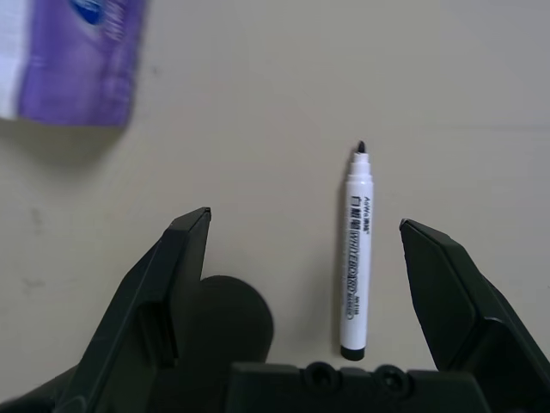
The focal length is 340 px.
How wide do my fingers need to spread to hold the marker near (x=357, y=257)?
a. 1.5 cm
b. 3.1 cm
a. 1.5 cm
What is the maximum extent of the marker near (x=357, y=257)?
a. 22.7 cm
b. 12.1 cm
b. 12.1 cm
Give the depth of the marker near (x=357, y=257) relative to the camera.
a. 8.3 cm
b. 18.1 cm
b. 18.1 cm
